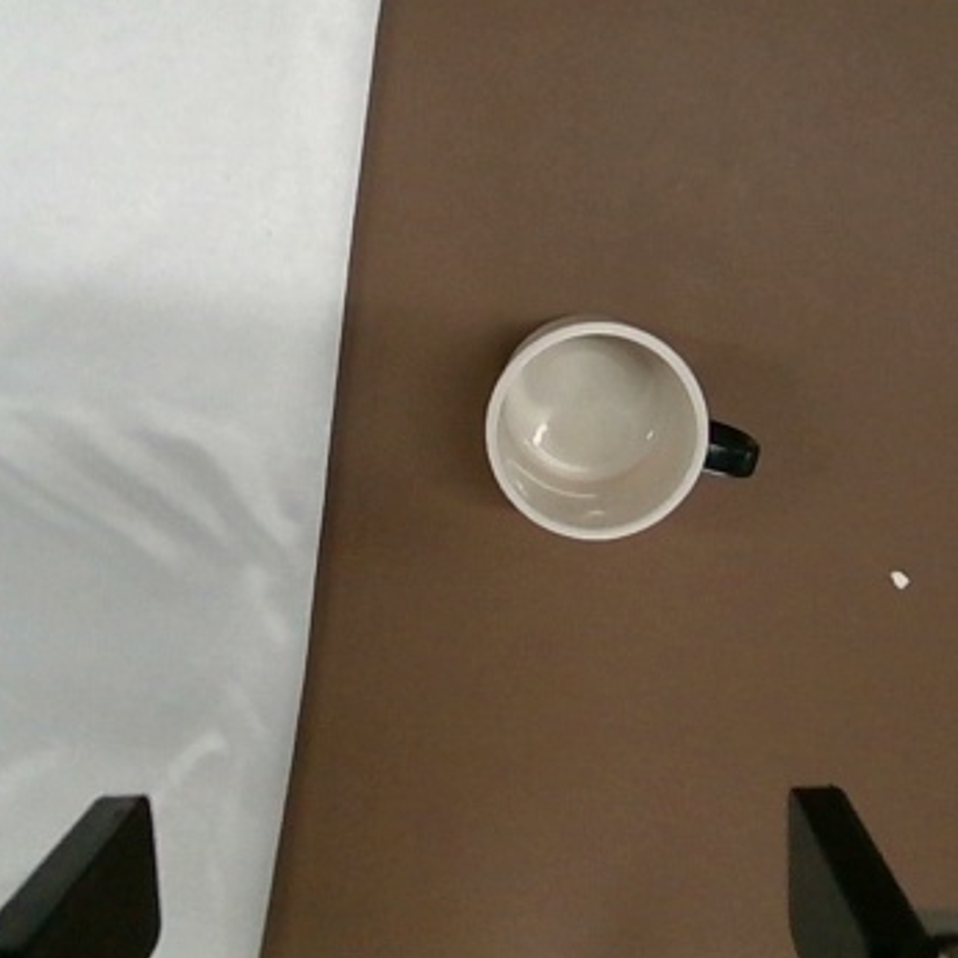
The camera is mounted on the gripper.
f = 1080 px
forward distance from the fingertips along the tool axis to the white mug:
37.7 cm
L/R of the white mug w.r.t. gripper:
right
